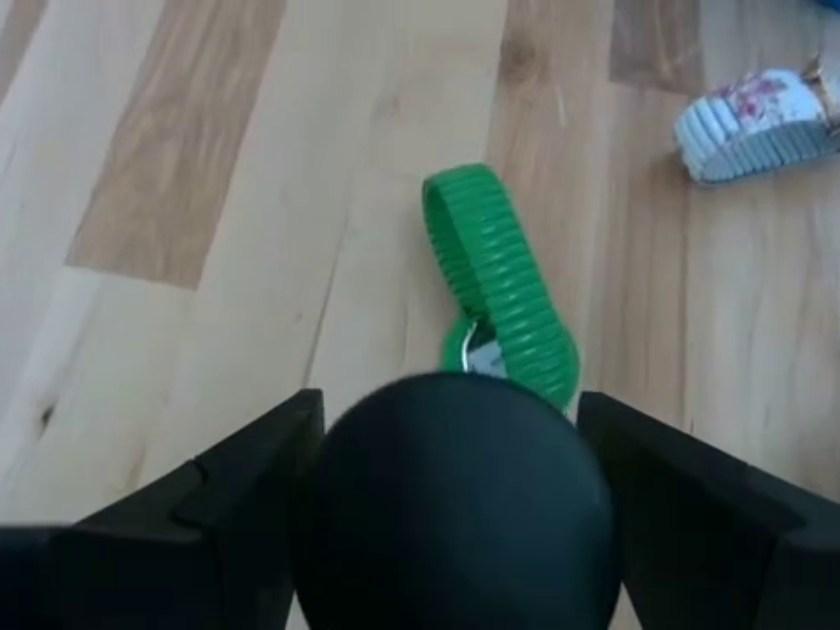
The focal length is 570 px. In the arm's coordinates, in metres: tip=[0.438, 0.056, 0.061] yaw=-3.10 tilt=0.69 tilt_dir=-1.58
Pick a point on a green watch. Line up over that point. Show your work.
Green watch: at (508, 342)
Where the gripper would land: (452, 414)
Error right in the picture: about 0.022 m
Error up in the picture: about 0.027 m
Picture right, in the arm's axes = (cos(yaw), sin(yaw)) = (cos(-3.10), sin(-3.10)) = (-0.999, -0.042)
Picture up, in the arm's axes = (-sin(yaw), cos(yaw)) = (0.042, -0.999)
Move = error right * picture right + error up * picture up = 0.022 * (-0.999, -0.042) + 0.027 * (0.042, -0.999) = (-0.021, -0.028) m
Target = tip + move = (0.438, 0.056) + (-0.021, -0.028) = (0.417, 0.028) m
Length of the move = sqrt((-0.021)^2 + (-0.028)^2) = 0.035 m
Lined up to begin with (within 0.02 m)? 0.035 >= 0.02, so no
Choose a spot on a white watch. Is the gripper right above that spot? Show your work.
White watch: at (788, 116)
Where the gripper would land: (452, 414)
Error right in the picture: about 0.113 m
Error up in the picture: about 0.099 m
Picture right, in the arm's axes = (cos(yaw), sin(yaw)) = (cos(-3.10), sin(-3.10)) = (-0.999, -0.042)
Picture up, in the arm's axes = (-sin(yaw), cos(yaw)) = (0.042, -0.999)
Move = error right * picture right + error up * picture up = 0.113 * (-0.999, -0.042) + 0.099 * (0.042, -0.999) = (-0.109, -0.104) m
Target = tip + move = (0.438, 0.056) + (-0.109, -0.104) = (0.329, -0.048) m
Length of the move = sqrt((-0.109)^2 + (-0.104)^2) = 0.151 m
Lined up (within 0.02 m)? 0.151 >= 0.02, so no
